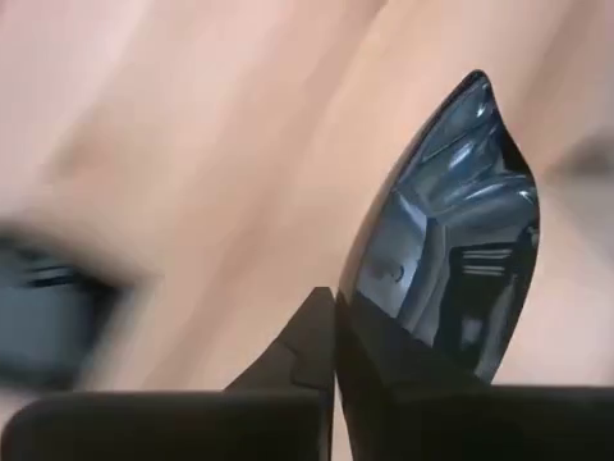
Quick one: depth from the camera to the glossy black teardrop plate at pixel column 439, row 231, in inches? Approx. 4.8 in.
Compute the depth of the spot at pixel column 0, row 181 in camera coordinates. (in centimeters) Approx. 15.9 cm.
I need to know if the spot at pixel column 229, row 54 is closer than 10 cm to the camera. No.
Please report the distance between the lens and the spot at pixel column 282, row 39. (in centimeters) Approx. 19.9 cm.
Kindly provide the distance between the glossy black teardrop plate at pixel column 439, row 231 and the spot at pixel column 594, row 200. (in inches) Approx. 10.1 in.
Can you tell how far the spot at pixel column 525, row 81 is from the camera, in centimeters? Approx. 26.7 cm.
